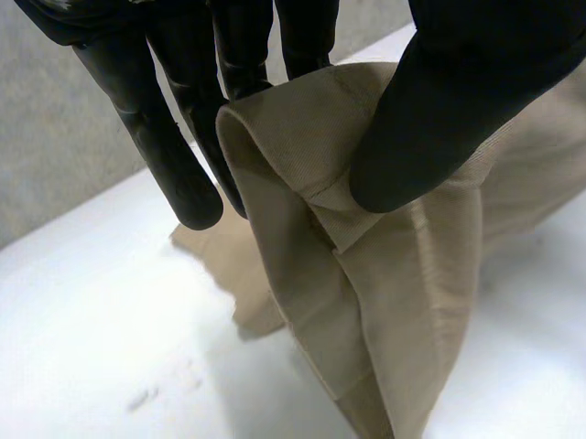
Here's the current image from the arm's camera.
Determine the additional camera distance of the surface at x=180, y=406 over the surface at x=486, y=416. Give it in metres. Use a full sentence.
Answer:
Along the optical axis, the surface at x=180, y=406 is offset behind the surface at x=486, y=416 by 0.066 m.
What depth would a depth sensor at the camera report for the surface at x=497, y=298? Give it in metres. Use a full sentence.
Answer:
The distance between the lens and the surface at x=497, y=298 is 0.252 m.
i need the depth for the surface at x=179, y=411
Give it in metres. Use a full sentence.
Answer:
The distance between the lens and the surface at x=179, y=411 is 0.266 m.
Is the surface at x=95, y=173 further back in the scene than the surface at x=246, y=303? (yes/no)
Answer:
yes
